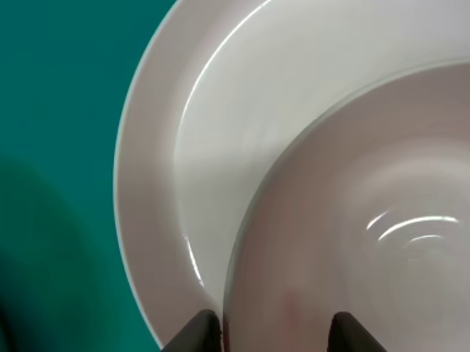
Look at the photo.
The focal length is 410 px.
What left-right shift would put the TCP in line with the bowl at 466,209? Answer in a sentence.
In the left-right direction, the bowl at 466,209 is displaced from the claw by 2.4 in right.
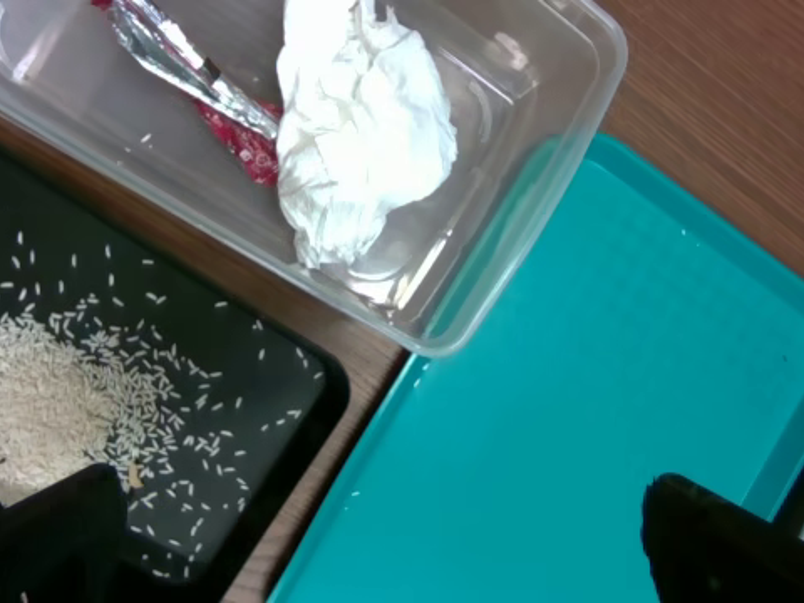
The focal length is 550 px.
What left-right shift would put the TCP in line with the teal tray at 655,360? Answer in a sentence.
In the left-right direction, the teal tray at 655,360 is displaced from the claw by 7.6 in right.
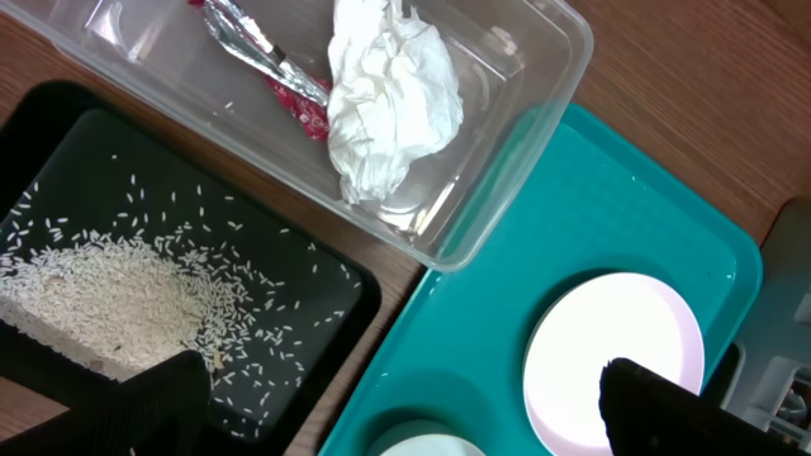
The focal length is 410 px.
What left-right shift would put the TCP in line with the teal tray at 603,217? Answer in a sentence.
In the left-right direction, the teal tray at 603,217 is displaced from the claw by 7.3 in right.
